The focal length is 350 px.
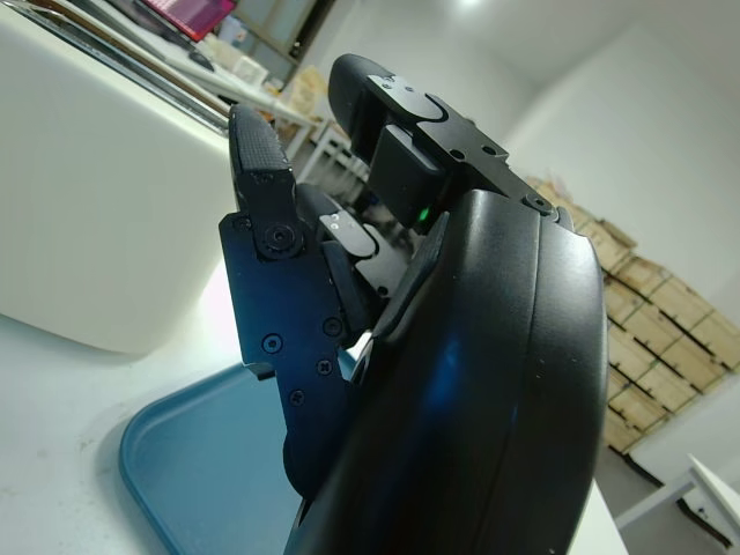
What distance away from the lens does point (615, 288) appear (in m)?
2.839

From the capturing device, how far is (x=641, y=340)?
2.838 metres

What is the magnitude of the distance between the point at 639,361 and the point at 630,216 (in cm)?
124.0

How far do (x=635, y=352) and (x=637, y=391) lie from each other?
0.348 meters

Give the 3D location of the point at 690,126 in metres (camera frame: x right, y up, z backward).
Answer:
(2.783, 1.211, -2.822)

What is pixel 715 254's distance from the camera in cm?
289.3

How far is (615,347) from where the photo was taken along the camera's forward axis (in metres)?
2.894

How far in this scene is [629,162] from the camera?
2969mm

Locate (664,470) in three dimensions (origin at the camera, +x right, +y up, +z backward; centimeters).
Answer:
(269.7, -174.7, -296.9)

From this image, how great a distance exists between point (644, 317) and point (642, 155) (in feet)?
4.524

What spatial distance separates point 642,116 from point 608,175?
0.539 meters

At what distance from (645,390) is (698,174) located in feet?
6.156

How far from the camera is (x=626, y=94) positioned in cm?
291.7

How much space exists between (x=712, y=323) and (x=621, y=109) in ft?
6.203

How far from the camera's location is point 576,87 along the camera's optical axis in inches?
118.03

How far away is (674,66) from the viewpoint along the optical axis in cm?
278.4

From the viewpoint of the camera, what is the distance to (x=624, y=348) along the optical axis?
2875 mm

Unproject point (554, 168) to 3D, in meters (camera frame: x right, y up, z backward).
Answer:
(1.767, 0.929, -3.115)
